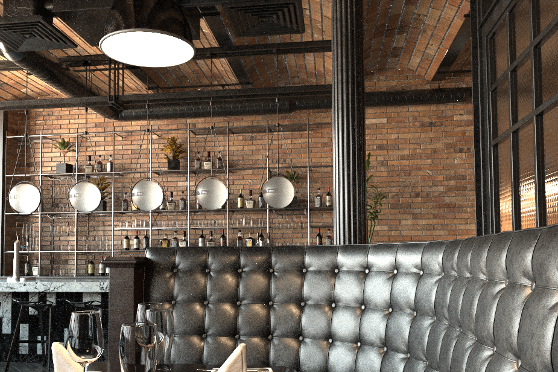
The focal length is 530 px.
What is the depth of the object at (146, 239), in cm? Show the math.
Edge pixels: (146, 230), (146, 249)
Actual size ≈ 27.7 cm
Apparent size = 249 − 230 = 19 px
Distance from the camera = focal length × actual size / apparent size = 530 × 27.7 / 19 = 772.7 cm
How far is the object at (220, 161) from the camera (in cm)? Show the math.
Edge pixels: (219, 151), (222, 169)
Actual size ≈ 25.8 cm
Apparent size = √((222 − 219)² + (169 − 151)²) = 18 px
Distance from the camera = focal length × actual size / apparent size = 530 × 25.8 / 18 = 759.7 cm
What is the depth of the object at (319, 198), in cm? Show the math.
Edge pixels: (318, 187), (318, 207)
Actual size ≈ 27.5 cm
Apparent size = 207 − 187 = 20 px
Distance from the camera = focal length × actual size / apparent size = 530 × 27.5 / 20 = 728.8 cm
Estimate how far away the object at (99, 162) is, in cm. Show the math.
Edge pixels: (98, 155), (100, 172)
Actual size ≈ 25.6 cm
Apparent size = √((100 − 98)² + (172 − 155)²) = 17 px
Distance from the camera = focal length × actual size / apparent size = 530 × 25.6 / 17 = 798.1 cm
